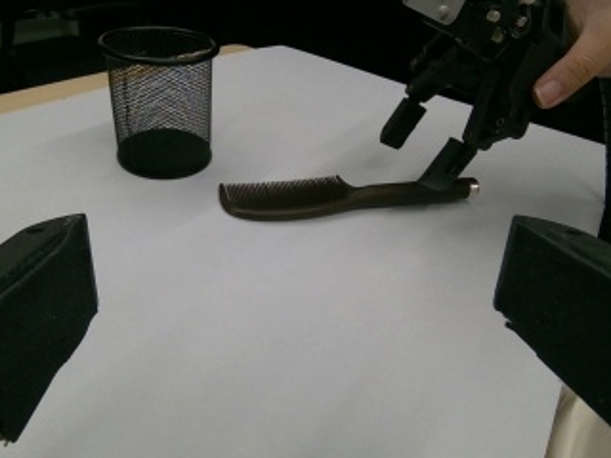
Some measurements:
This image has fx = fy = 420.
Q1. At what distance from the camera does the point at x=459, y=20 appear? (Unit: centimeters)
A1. approximately 27.3 centimeters

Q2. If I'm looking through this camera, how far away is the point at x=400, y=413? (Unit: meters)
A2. approximately 0.211 meters

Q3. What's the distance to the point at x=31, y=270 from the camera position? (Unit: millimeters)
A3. approximately 65 millimeters

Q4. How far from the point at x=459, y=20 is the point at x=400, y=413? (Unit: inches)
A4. approximately 9.4 inches

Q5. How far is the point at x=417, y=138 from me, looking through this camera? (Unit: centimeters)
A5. approximately 47.7 centimeters

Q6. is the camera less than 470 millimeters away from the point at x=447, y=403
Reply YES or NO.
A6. YES

